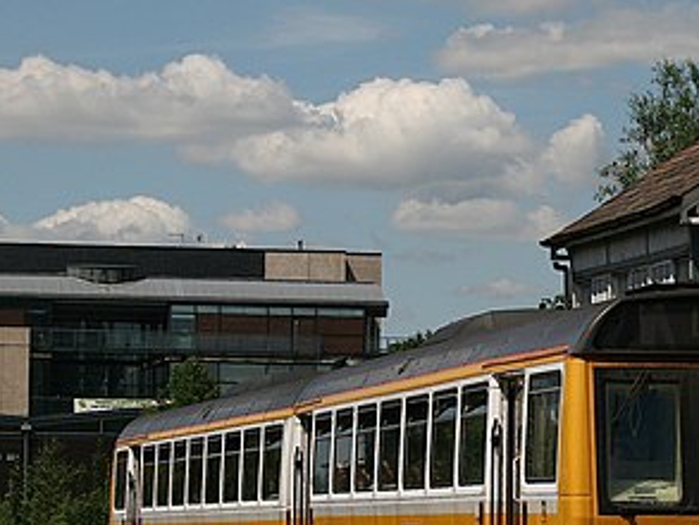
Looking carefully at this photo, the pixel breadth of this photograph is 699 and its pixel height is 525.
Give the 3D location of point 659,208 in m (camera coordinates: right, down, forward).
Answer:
(3.52, -0.61, 29.15)

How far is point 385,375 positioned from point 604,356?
17.1ft

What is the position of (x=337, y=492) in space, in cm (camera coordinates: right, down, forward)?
(-10, 197, 2208)

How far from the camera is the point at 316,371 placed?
26.0m

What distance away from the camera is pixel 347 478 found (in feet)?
71.4

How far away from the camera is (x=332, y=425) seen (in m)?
22.4

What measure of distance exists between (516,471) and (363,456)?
4329mm

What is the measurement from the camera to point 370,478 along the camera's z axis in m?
20.9

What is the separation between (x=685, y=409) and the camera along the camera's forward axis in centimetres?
1613

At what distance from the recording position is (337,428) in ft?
72.8

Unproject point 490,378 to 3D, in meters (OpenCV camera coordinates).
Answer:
(0.96, 0.79, 17.66)

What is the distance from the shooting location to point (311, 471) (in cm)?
2308

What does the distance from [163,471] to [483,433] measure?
13452 millimetres

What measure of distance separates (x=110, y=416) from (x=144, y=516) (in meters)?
47.7

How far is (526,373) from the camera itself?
16911mm

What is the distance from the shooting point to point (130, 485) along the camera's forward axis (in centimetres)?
3302

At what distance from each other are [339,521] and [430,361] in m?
2.62
